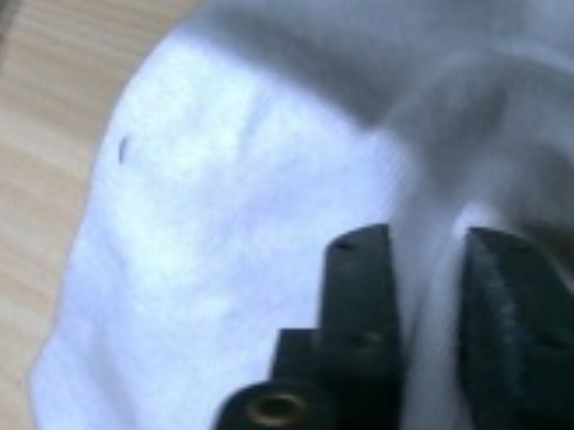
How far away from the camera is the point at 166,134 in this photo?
0.423ft

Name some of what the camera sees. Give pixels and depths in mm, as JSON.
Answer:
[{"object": "white cloth", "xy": [393, 176], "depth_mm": 100}]

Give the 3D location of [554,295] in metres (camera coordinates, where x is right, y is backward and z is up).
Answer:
(0.030, -0.083, -0.009)

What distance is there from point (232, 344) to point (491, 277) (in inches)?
1.63

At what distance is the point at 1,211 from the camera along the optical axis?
19.2 centimetres

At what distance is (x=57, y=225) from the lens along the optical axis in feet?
0.60

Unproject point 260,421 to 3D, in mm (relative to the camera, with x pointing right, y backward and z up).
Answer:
(-2, -69, -19)

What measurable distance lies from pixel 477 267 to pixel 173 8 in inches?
4.45

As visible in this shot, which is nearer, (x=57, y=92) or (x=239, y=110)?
(x=239, y=110)

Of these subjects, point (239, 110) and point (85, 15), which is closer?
point (239, 110)

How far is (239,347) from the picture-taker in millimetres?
111

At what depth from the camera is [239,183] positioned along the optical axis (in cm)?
11.8

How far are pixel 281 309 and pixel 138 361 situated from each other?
31 mm

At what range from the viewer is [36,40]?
19.7 cm

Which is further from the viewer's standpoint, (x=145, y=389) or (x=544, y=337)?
(x=145, y=389)

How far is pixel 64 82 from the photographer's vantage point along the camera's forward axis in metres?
0.19

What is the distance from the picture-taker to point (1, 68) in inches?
7.90
